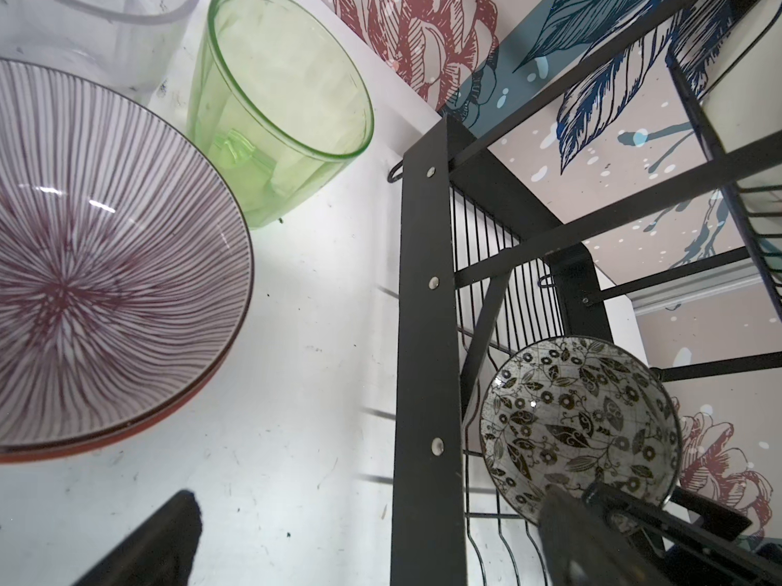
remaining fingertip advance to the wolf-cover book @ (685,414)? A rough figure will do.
I can't answer that: there isn't a wolf-cover book in the photo.
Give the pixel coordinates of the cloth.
I don't see any cloth in this image.
At which pixel can you see the striped bowl, and how far away, in m?
(33,258), 0.13 m
